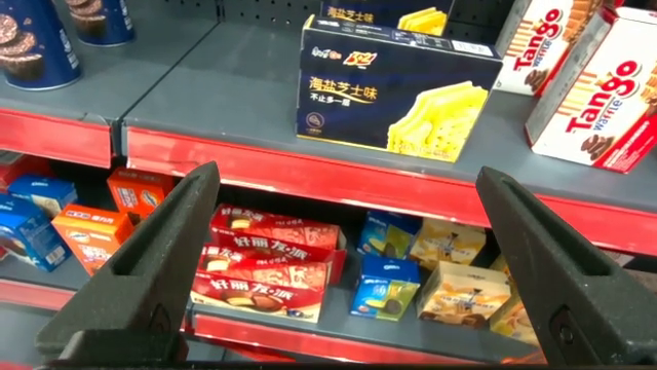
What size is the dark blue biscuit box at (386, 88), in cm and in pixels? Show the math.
Real span ≈ 13.8 cm
Opposite edges: (299, 74), (482, 105)
Span in the image = √((482 − 299)² + (105 − 74)²) = 186 px
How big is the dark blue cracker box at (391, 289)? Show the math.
Real span ≈ 8.2 cm
Opposite edges: (358, 284), (414, 293)
Span in the image = √((414 − 358)² + (293 − 284)²) = 57 px
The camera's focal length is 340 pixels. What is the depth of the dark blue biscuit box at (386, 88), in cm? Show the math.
Depth = focal length × real span / span in the image = 340 × 13.8 / 186 = 25.2 cm
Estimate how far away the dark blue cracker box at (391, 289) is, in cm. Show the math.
Depth = focal length × real span / span in the image = 340 × 8.2 / 57 = 48.9 cm
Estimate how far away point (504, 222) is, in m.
0.106
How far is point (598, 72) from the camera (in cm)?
26.6
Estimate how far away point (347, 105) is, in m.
0.262
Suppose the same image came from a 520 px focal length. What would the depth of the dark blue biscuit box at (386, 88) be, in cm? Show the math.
Depth = focal length × real span / span in the image = 520 × 13.8 / 186 = 38.6 cm
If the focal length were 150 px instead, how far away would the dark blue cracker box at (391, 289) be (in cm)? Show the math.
Depth = focal length × real span / span in the image = 150 × 8.2 / 57 = 21.6 cm
